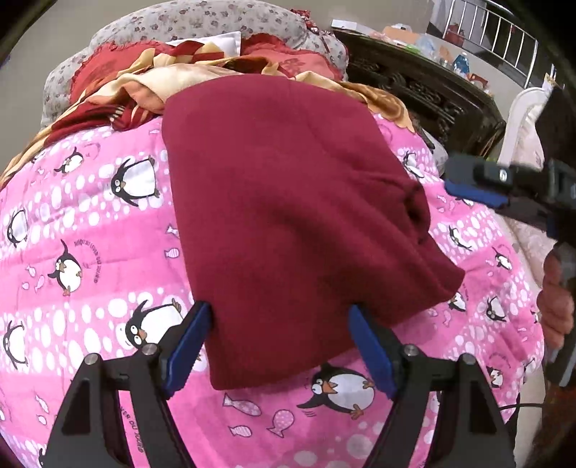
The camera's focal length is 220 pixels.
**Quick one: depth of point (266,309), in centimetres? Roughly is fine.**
12 cm

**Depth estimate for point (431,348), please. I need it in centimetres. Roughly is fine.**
15 cm

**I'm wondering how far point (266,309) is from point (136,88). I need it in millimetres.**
305 mm

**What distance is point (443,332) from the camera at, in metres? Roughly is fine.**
0.16 m

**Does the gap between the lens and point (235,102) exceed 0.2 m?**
no

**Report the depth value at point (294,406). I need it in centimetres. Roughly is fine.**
11 cm

